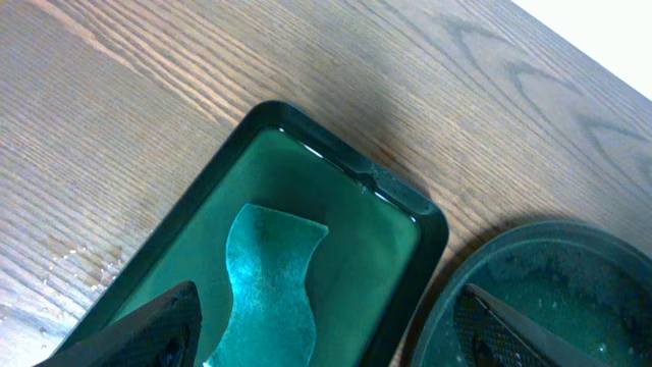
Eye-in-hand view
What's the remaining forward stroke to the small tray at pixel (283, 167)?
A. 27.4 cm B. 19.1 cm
B
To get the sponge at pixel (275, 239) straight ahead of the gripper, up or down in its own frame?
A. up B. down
B
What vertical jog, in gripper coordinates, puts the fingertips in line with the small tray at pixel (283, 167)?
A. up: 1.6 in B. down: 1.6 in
B
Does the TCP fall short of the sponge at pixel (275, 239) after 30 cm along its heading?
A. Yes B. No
B
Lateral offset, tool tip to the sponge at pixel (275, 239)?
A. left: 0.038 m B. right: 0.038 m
A
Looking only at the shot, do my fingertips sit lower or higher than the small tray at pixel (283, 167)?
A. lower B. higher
A
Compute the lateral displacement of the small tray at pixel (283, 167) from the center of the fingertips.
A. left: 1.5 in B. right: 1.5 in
A
